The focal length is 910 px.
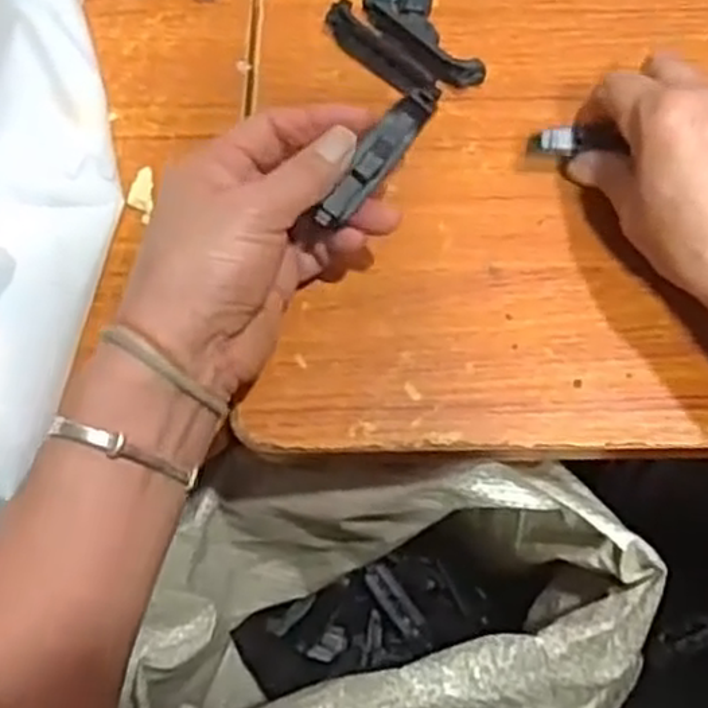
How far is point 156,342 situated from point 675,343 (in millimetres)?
235

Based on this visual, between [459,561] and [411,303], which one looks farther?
[459,561]

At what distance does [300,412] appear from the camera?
0.419 m

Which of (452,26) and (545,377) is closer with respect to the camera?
(545,377)

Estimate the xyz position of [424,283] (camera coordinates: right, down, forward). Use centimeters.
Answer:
(3.4, -3.4, 43.4)

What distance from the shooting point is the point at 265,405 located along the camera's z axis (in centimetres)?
42.1

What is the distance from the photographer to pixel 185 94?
18.61 inches

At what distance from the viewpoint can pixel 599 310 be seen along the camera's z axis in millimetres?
424

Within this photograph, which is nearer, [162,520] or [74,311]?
[162,520]

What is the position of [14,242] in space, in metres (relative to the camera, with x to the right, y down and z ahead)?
(-0.163, -0.055, 0.450)

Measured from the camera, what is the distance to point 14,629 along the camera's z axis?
32.7cm

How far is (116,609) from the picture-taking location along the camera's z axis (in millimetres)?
346

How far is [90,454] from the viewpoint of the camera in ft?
1.122

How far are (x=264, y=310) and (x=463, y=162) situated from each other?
14.0cm

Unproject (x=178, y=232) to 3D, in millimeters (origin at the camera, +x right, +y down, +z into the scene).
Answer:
(-68, -48, 358)

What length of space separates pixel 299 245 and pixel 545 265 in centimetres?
11.8

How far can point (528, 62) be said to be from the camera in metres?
0.466

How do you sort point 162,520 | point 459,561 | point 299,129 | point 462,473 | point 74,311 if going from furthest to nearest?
point 459,561 > point 462,473 > point 74,311 > point 299,129 > point 162,520

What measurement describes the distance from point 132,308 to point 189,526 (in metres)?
0.215

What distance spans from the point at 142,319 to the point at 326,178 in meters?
0.095

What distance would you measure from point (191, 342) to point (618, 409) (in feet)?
0.638

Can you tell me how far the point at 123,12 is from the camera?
0.485 m

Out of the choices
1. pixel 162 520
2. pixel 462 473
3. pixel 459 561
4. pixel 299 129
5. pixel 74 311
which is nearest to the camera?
pixel 162 520
